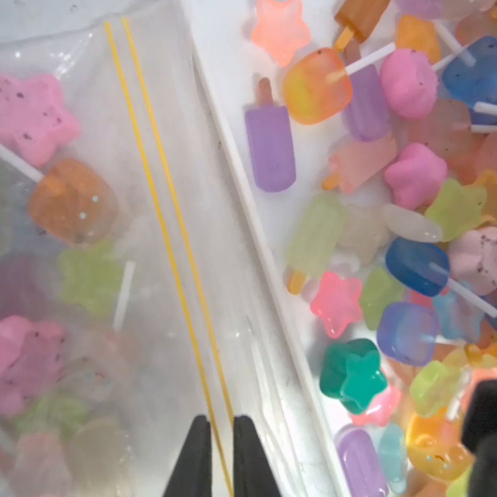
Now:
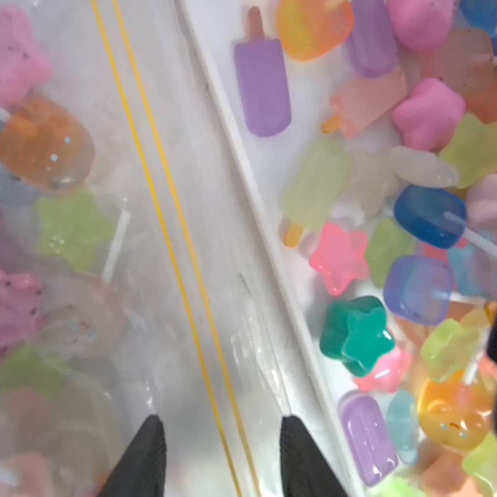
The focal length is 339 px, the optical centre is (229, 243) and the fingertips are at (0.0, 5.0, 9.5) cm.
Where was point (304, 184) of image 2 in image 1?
[306, 235]
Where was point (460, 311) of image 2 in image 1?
[444, 352]
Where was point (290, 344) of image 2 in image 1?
[292, 382]
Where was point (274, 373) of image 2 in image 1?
[276, 409]
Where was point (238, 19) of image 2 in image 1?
[250, 87]
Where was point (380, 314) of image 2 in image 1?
[375, 357]
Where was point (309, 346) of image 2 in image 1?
[309, 384]
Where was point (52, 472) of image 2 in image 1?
out of view
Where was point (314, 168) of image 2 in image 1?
[315, 221]
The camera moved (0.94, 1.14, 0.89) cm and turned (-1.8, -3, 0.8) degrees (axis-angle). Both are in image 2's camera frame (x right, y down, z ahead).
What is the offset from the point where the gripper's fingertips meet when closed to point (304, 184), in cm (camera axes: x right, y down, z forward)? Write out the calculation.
Same point in image 1: (306, 235)
Lens distortion: small, but non-square pixels can throw off triangulation
Estimated depth: about 11.0 cm
Right of the camera = (x - centre x) * depth / focal length = (304 - 229) * 11.0 / 339 = 2.4 cm
Down from the camera = (y - centre y) * depth / focal length = (184 - 243) * 11.0 / 339 = -1.9 cm
From the fingertips = (right, down, depth) - fingertips = (2.4, -1.9, 11.0) - (0.0, 5.0, 9.5) = (2.4, -6.9, 1.5) cm
Between the fingers? no
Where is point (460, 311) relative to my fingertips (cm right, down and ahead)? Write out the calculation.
Same point in image 1: (444, 352)
Lens distortion: small, but non-square pixels can throw off triangulation
Estimated depth: about 11.0 cm
Right of the camera = (x - centre x) * depth / focal length = (460 - 229) * 11.0 / 339 = 7.5 cm
Down from the camera = (y - centre y) * depth / focal length = (311 - 243) * 11.0 / 339 = 2.2 cm
From the fingertips = (right, down, depth) - fingertips = (7.5, 2.2, 11.0) - (0.0, 5.0, 9.5) = (7.5, -2.8, 1.5) cm
Between the fingers? no
